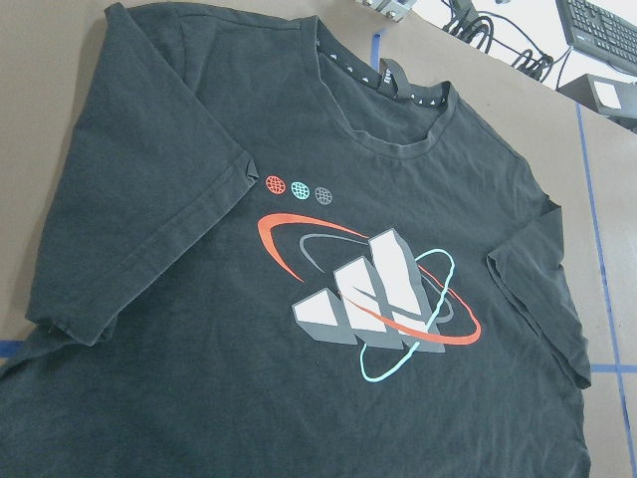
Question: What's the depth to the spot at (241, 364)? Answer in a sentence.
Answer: That's 33.9 centimeters.

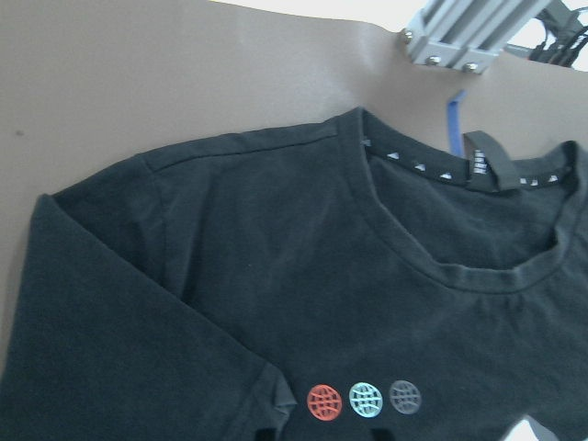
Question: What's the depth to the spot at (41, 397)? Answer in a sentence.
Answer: That's 20.1 centimeters.

